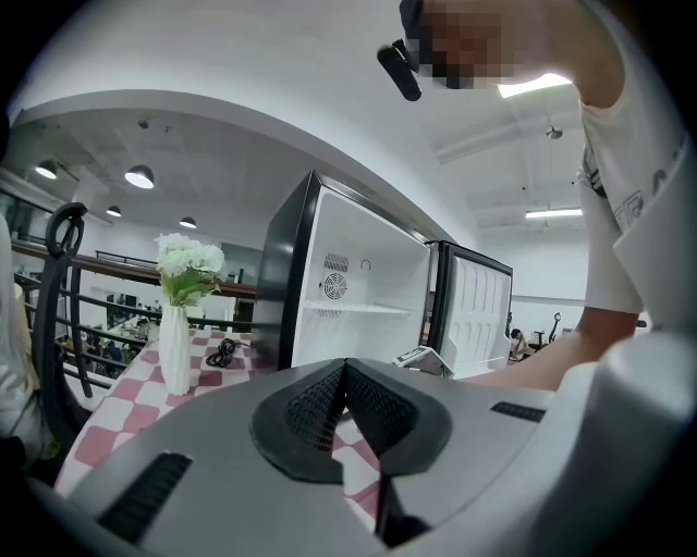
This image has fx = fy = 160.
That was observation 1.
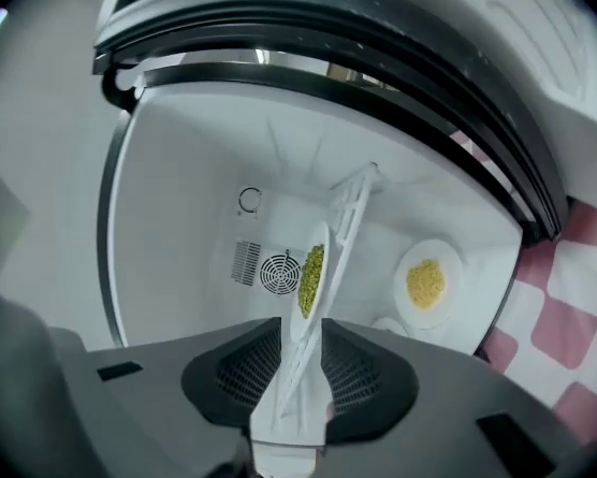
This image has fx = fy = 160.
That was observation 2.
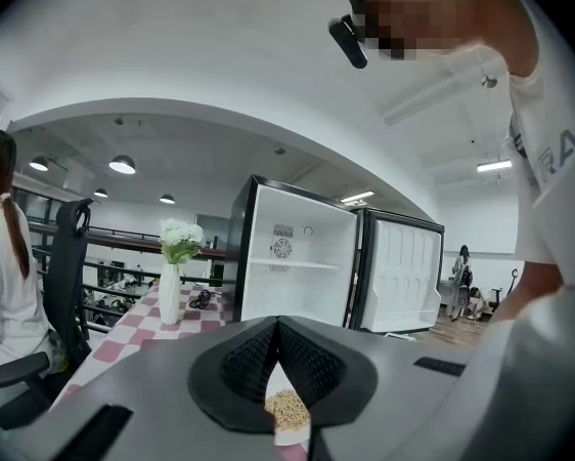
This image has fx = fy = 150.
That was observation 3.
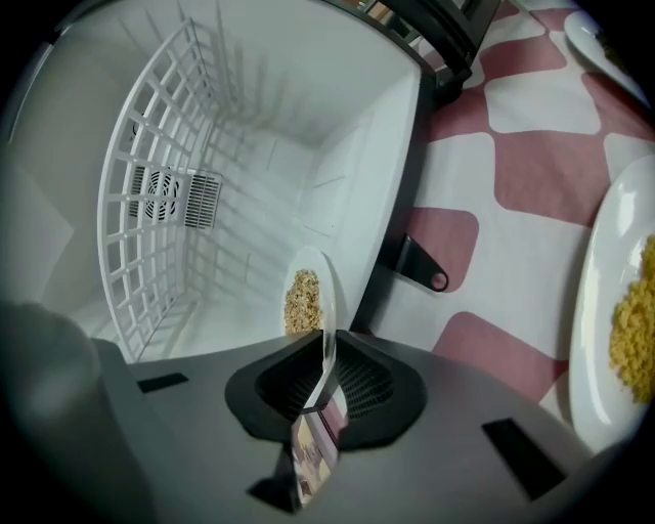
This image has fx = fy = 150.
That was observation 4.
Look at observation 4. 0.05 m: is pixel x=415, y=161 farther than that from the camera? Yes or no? Yes
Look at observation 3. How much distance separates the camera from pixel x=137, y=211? Roughly 4.098 m
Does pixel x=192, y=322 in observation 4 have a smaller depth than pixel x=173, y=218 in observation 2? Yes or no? No
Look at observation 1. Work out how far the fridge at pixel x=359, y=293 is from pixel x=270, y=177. Roughly 3.153 m
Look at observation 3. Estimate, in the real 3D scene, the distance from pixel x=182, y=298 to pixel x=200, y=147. Roughly 3.177 m
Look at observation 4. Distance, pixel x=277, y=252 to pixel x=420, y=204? Roughly 0.241 m
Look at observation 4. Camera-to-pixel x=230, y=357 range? Roughly 0.062 m
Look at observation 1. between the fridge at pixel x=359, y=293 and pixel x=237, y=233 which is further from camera Pixel x=237, y=233
